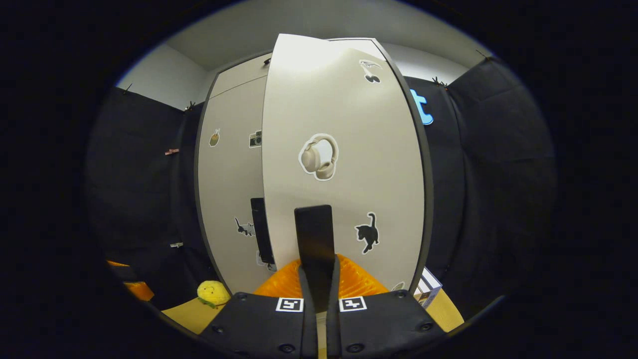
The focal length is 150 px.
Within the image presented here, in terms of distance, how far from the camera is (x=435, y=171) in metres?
0.552

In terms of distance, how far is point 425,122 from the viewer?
1.677 feet
